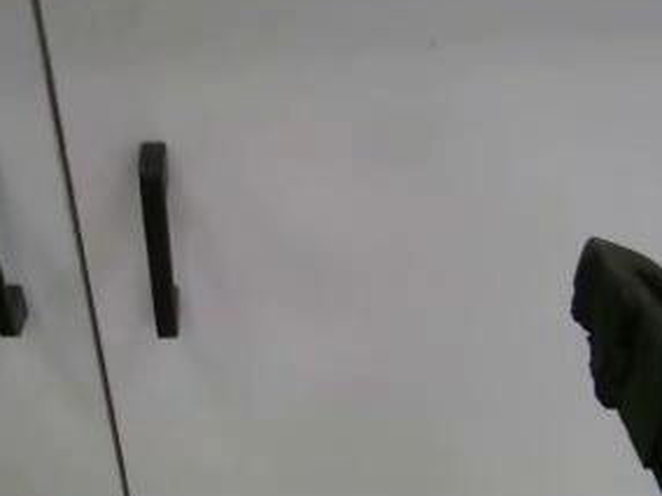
> From the spot at pixel <604, 57>, how far is the spot at pixel <446, 408> in metres? Roughly is fine. Digits only.
0.22
> Tell me the distance from the viewpoint to the spot at pixel <604, 57>. (in metres) Roughly is fine. Digits only.
0.33
> Which is at a greater distance from the camera, the spot at pixel <73, 182> or the spot at pixel <108, 448>?
spot at pixel <108, 448>
> Depth to the spot at pixel <544, 462>, please. (in metres) Roughly is fine. Digits only.
0.49
> What's the depth of the spot at pixel <182, 87> in this frame in metres? Roughly is fine. Digits only.
0.32
> Tell me the distance from the camera to the spot at pixel <66, 390>. (in metres) Roughly is fine. Digits only.
0.42
